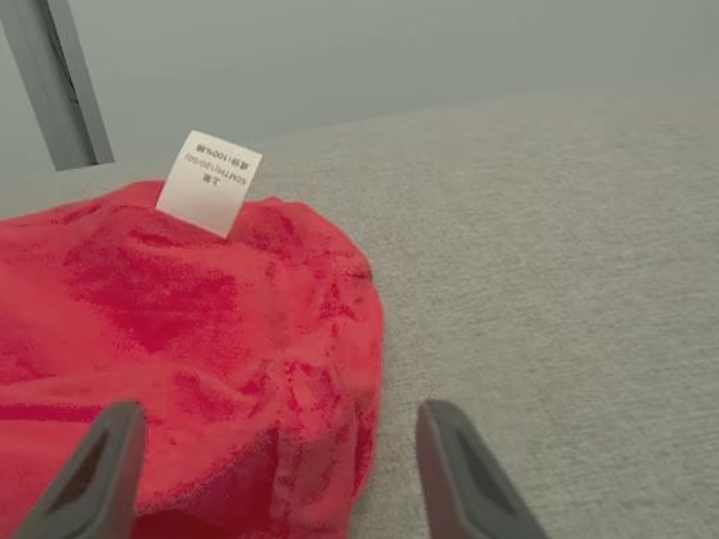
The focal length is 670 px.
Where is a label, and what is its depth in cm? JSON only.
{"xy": [214, 169], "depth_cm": 21.8}
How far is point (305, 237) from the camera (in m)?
0.234
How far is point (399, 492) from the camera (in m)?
0.164
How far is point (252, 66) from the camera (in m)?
0.663
